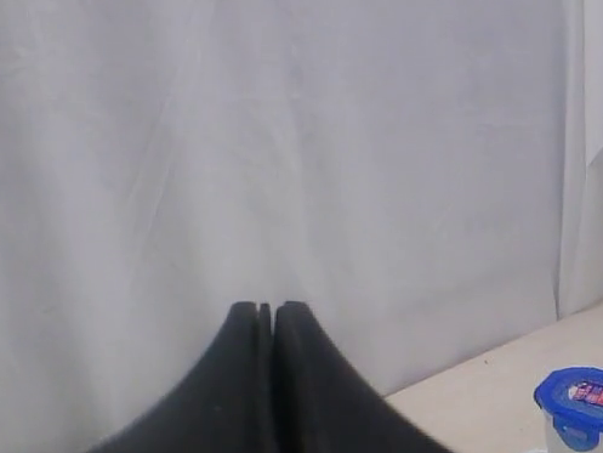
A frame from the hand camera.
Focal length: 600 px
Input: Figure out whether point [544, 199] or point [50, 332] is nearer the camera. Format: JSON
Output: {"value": "point [50, 332]"}
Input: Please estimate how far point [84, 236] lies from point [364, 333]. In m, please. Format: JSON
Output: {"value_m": 0.396}
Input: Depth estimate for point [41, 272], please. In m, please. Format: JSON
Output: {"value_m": 0.600}
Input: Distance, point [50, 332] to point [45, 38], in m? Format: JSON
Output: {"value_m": 0.294}
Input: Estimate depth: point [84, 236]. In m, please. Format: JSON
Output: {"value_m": 0.615}
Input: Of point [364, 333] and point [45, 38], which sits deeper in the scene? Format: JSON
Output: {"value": "point [364, 333]"}
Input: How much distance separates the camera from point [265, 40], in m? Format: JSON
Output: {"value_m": 0.670}
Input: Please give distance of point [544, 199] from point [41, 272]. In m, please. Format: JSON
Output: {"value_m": 0.721}
